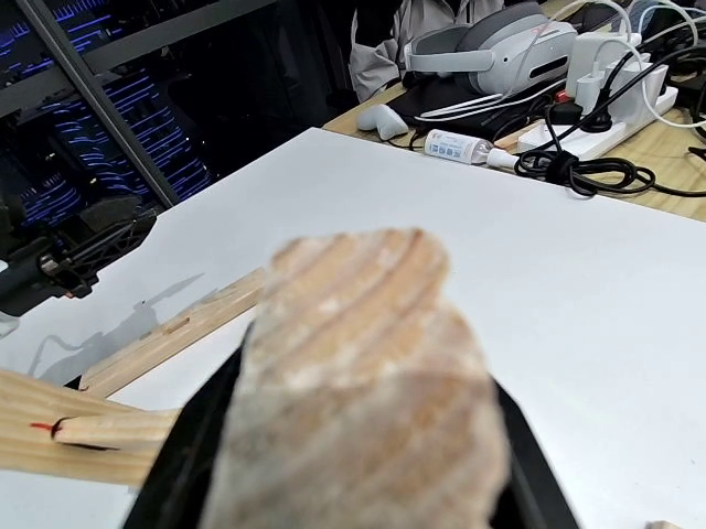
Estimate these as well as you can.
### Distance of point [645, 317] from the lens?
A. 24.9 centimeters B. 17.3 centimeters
A

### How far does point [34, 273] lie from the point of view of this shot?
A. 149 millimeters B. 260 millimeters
B

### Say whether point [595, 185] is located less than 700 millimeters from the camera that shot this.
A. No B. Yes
B

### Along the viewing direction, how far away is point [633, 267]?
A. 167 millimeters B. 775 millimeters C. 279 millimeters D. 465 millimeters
C

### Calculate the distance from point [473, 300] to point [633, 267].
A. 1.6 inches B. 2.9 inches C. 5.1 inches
C

